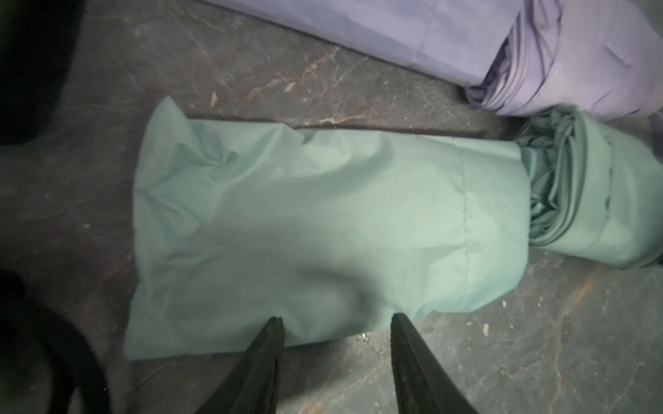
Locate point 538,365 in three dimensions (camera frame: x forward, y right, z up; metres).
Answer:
(0.147, 0.129, -0.098)

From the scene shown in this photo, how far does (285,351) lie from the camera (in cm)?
10.3

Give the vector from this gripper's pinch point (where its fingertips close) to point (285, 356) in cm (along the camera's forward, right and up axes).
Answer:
(0.8, -2.2, -1.4)

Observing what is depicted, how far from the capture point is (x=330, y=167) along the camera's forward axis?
0.103m

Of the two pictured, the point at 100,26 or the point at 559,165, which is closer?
the point at 100,26

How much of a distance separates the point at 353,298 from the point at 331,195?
0.044 m

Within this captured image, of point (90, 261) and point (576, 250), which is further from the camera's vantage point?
point (576, 250)

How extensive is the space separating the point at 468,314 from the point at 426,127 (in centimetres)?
10.2

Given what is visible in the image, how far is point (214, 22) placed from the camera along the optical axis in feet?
0.326

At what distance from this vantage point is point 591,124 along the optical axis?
0.106m

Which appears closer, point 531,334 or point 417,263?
point 417,263

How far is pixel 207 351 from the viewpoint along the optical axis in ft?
0.297

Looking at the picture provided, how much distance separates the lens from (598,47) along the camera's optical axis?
0.120 m

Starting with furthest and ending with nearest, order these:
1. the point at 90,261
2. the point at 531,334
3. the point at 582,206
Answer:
1. the point at 531,334
2. the point at 582,206
3. the point at 90,261

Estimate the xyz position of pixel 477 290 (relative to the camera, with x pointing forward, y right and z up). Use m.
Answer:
(0.113, 0.069, -0.041)

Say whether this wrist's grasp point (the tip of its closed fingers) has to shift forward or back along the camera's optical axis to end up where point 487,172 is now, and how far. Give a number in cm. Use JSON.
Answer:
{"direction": "forward", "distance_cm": 1.9}

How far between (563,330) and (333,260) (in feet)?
0.564

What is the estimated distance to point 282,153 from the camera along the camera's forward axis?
0.323 feet

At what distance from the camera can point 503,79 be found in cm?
11.4

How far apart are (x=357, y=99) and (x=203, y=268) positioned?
100 mm

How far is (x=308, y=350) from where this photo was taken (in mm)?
106

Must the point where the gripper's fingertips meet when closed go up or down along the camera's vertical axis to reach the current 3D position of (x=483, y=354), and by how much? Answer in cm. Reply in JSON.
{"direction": "down", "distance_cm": 3.3}

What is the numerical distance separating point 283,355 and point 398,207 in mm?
80

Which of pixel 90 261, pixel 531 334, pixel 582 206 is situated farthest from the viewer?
pixel 531 334

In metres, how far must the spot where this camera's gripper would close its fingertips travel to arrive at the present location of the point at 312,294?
0.017

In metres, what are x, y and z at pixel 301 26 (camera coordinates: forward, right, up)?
(0.096, -0.014, 0.068)

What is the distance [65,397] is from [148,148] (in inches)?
3.20
